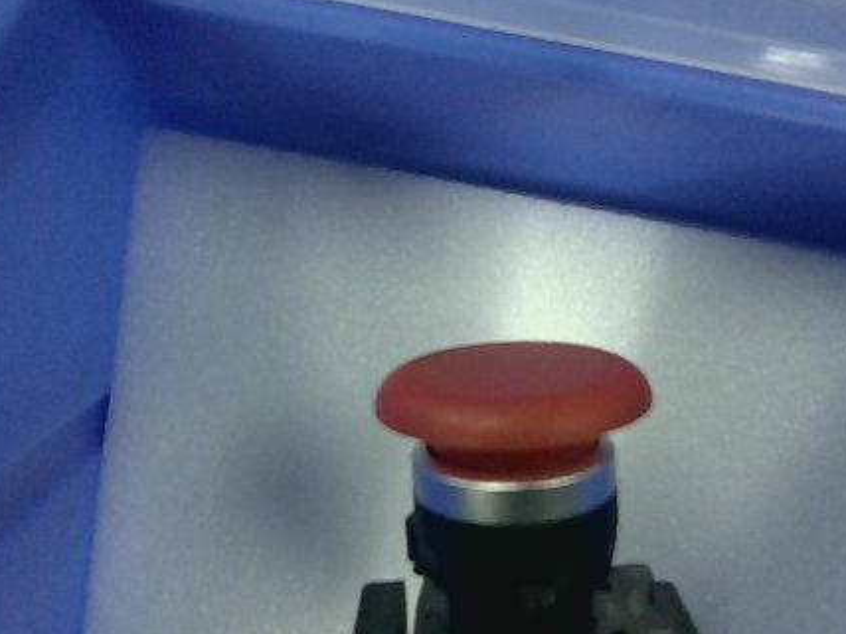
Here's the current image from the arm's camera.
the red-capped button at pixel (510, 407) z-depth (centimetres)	13.5
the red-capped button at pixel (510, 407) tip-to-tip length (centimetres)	4.2
